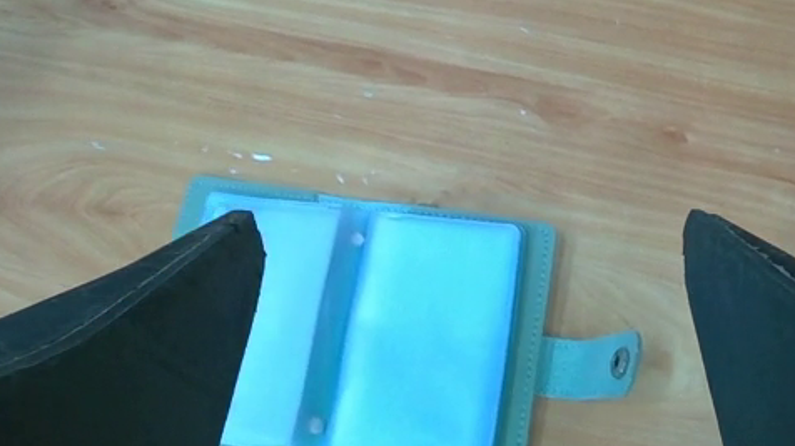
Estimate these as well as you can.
The forward distance from the fingertips along the gripper's pointing direction to the holder at column 391, row 339 is 3.4 cm.
The side-to-side move that centers the gripper on the holder at column 391, row 339 is 2.4 cm left.
